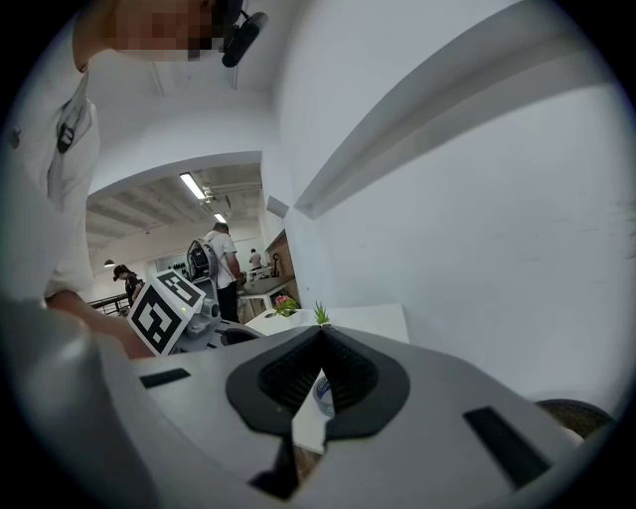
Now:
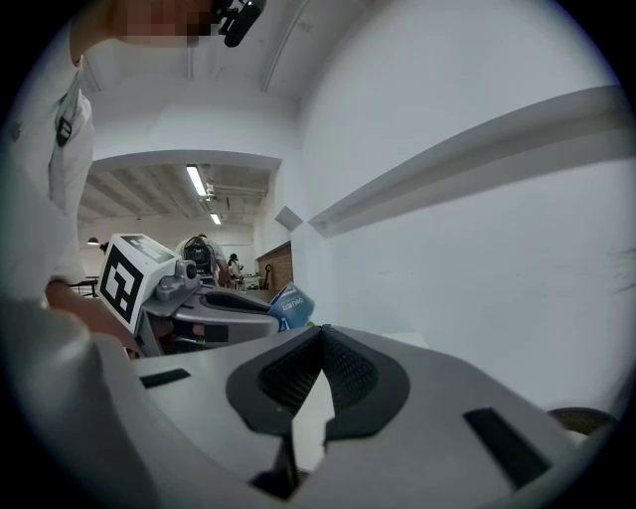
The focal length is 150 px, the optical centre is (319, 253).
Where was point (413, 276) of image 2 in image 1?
[389, 247]
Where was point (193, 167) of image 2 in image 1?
[186, 174]
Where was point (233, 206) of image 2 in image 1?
[233, 203]
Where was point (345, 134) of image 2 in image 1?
[307, 115]
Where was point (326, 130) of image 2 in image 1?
[293, 114]
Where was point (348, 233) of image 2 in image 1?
[330, 211]
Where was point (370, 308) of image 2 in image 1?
[357, 283]
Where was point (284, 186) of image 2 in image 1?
[267, 176]
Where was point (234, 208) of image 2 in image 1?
[235, 204]
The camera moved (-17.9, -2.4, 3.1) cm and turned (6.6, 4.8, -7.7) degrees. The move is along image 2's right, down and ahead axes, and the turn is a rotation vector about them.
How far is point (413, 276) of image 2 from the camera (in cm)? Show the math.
In image 1: (389, 247)
Lens distortion: too large to triangulate
Depth ≈ 61.1 cm
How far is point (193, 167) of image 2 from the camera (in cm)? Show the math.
In image 1: (186, 174)
Lens distortion: too large to triangulate
Depth ≈ 191.0 cm
